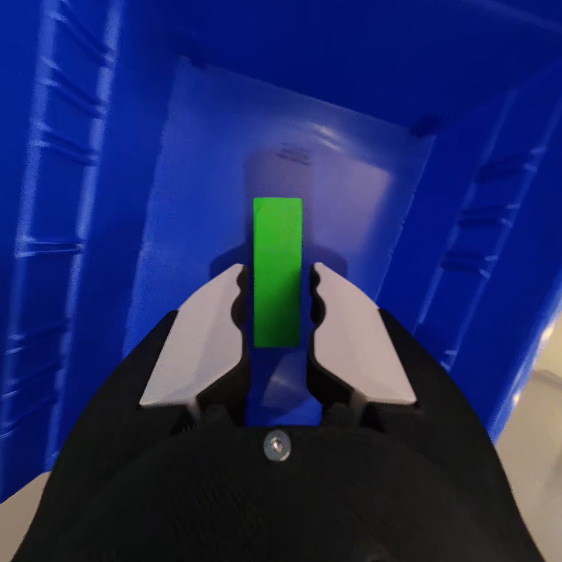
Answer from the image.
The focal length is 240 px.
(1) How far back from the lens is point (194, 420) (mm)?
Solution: Estimated at 65 mm.
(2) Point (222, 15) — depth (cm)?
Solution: That's 12.5 cm.
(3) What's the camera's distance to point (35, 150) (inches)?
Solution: I'd say 3.8 in.
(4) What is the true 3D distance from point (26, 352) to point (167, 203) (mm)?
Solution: Straight line: 115 mm.
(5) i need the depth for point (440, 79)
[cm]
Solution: Looks like 12.5 cm.
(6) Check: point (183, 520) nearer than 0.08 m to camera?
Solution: yes
